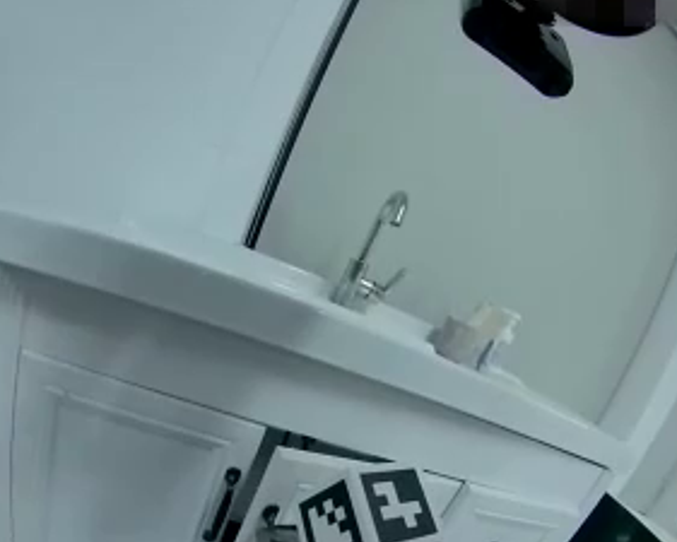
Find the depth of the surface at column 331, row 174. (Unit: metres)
0.996 metres
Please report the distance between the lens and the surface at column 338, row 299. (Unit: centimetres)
81.8 centimetres
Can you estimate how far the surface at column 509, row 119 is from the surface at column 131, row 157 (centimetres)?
103.1 centimetres
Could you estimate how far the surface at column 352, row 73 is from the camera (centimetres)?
99.8 centimetres
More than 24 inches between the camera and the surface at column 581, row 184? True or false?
true
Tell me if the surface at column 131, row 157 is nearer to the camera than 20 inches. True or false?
false
